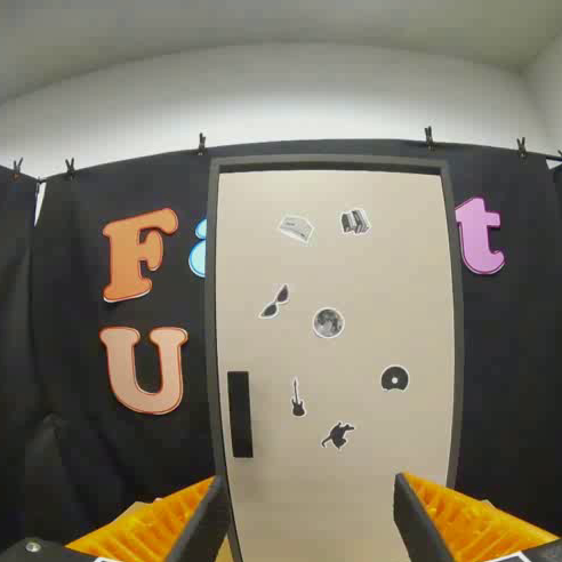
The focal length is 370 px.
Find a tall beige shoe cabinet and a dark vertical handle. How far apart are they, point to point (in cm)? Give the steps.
Tall beige shoe cabinet: pixel (336, 368), depth ~ 51.0 cm
Dark vertical handle: pixel (240, 414), depth ~ 50.0 cm
Offset in the image plane ~ 15.1 cm
Depth offset = 51.0 - 50.0 = 1.0 cm
Distance = sqrt(offset in the image plane**2 + depth offset**2) = sqrt(15.1**2 + 1.0**2) = 15.1 cm
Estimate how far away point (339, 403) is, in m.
0.509
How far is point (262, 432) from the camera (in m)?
0.506
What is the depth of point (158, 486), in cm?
101.8
